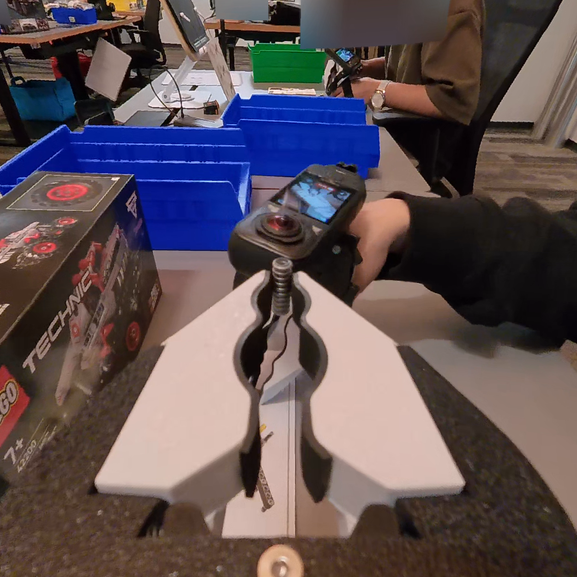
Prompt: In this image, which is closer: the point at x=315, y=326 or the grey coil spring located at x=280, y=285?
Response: point at x=315, y=326

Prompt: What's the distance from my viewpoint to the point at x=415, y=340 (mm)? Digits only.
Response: 390

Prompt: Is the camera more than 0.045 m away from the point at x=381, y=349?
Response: yes

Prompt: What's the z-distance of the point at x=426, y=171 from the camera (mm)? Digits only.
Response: 1184

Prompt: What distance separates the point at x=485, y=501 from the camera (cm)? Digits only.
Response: 6.0

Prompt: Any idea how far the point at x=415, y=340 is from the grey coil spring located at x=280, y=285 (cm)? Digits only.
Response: 29.0

